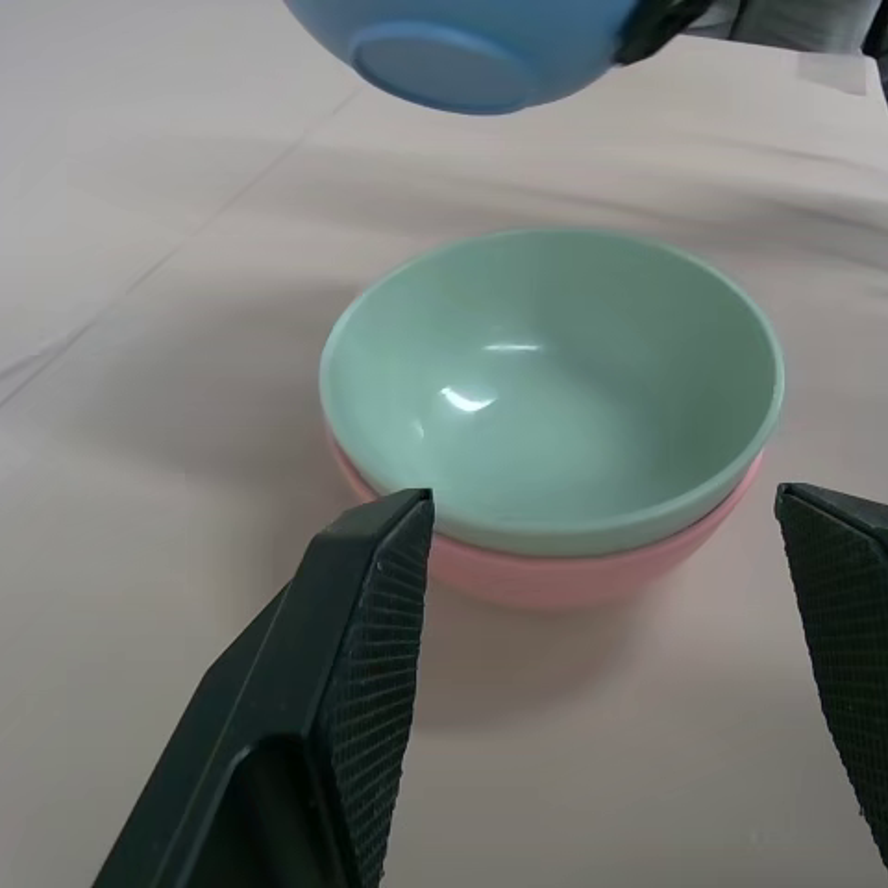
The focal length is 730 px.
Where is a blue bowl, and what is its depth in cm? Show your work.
Position in the image: (468, 56)
Edge pixels: (337, 57), (613, 57)
Size in pixels = 613 − 337 = 276 px
Physical size ≈ 7.8 cm
Distance = focal length × physical size / size in pixels = 730 × 7.8 / 276 = 20.6 cm
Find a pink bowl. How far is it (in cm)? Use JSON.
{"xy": [533, 583], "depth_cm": 18.2}
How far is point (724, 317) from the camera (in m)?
0.235
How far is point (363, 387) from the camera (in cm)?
22.6
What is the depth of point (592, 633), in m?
0.198
